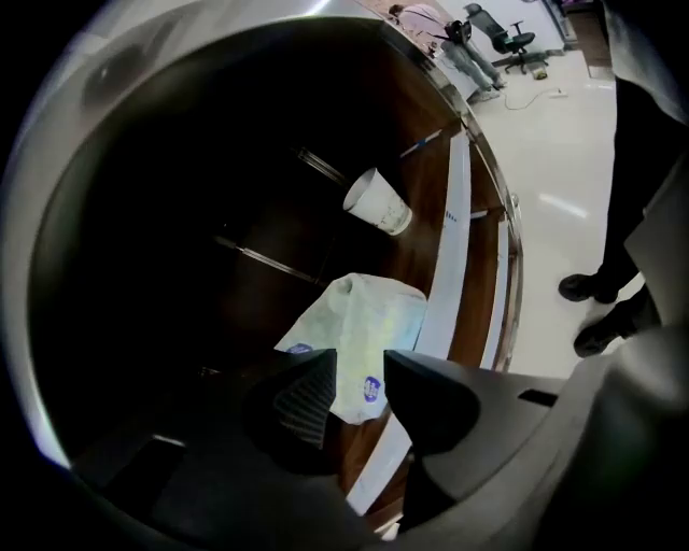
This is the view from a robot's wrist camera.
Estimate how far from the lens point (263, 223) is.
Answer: Around 0.373 meters.
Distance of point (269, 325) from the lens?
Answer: Around 0.387 meters.
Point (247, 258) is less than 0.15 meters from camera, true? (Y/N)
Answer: N.
